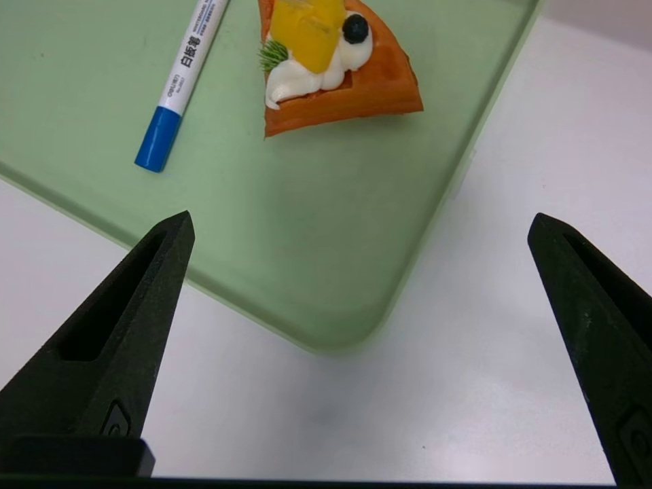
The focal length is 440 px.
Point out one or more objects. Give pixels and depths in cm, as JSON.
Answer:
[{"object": "green tray", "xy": [304, 237], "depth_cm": 25.7}, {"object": "blue cap", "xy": [159, 140], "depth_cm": 26.6}]

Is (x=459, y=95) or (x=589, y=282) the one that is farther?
(x=459, y=95)

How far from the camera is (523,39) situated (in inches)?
9.53

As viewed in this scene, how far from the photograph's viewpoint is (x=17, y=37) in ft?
1.013

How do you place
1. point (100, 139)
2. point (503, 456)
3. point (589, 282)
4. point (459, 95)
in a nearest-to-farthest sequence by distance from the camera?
point (589, 282) → point (503, 456) → point (459, 95) → point (100, 139)

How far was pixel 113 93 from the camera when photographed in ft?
0.951

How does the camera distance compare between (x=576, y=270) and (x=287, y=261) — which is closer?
(x=576, y=270)

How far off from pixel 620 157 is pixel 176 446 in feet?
0.970

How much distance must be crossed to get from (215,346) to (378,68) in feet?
0.587

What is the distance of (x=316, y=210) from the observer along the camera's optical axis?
25.7 cm

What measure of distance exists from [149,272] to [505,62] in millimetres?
235

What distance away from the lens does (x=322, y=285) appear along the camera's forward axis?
0.252 meters

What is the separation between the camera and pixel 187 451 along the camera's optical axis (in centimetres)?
25.5

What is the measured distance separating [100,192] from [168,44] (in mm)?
107

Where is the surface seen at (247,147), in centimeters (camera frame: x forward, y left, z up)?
(26.9, 4.8, 5.9)

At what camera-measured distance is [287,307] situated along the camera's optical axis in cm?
25.4

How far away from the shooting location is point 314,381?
24.7 centimetres

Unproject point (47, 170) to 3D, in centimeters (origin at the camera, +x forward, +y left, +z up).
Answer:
(29.2, 18.8, 5.0)
